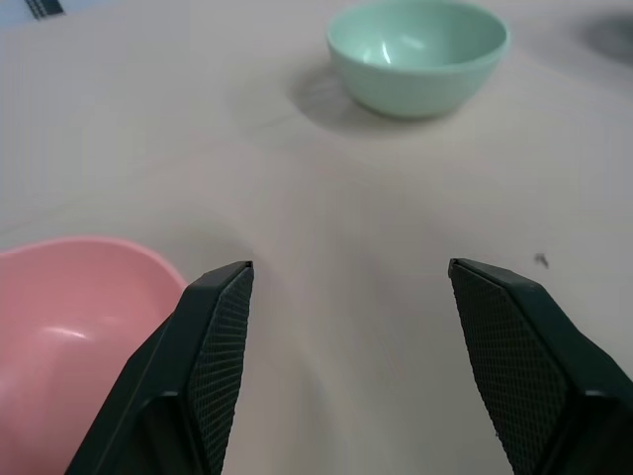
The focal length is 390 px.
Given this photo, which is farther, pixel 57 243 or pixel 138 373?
pixel 57 243

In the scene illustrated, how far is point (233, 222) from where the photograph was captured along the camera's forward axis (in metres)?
0.246

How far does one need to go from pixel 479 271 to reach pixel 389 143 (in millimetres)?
214

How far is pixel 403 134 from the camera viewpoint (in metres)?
0.292

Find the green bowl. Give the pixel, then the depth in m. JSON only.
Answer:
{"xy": [418, 53], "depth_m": 0.337}

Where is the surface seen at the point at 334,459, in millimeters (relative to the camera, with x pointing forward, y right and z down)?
(151, 7, 86)

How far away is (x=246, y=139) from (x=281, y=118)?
0.036 metres

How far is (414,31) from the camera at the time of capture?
13.17 inches

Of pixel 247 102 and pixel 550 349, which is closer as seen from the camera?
pixel 550 349

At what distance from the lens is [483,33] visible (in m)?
0.297

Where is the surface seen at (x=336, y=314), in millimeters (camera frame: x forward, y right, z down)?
(198, 10, 38)

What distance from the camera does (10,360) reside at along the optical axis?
0.588ft

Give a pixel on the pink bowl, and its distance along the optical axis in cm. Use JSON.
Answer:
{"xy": [74, 340], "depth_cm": 19.0}

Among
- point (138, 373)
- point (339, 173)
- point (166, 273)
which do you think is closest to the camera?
point (138, 373)

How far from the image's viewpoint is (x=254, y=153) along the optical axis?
0.951ft

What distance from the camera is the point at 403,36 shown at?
0.338 m

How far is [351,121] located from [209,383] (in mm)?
273

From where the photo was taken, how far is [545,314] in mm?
68
